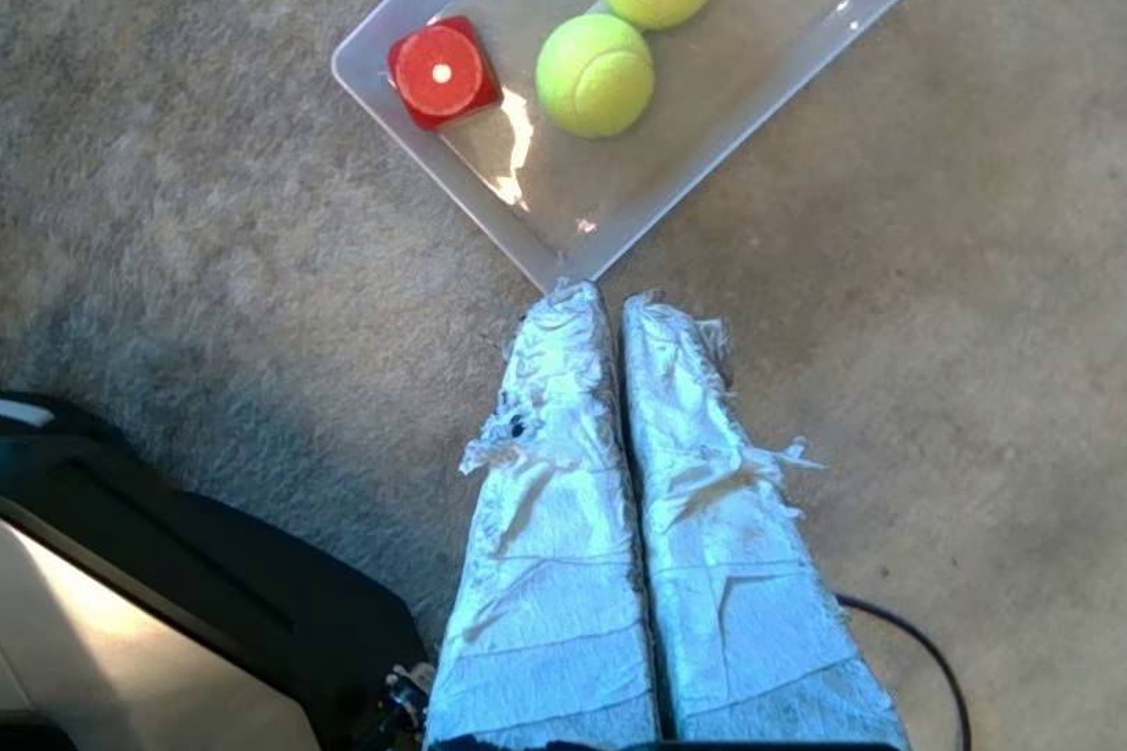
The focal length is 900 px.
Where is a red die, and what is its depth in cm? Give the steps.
Location: (443, 76)
Edge pixels: (422, 28), (459, 116)
Apparent size = sqrt((459 - 422)**2 + (116 - 28)**2) = 95 px
True size ~ 4.9 cm
Distance = focal length * true size / apparent size = 900 * 4.9 / 95 = 46.4 cm
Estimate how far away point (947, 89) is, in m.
0.53
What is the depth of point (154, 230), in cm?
55.2
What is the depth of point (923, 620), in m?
0.63
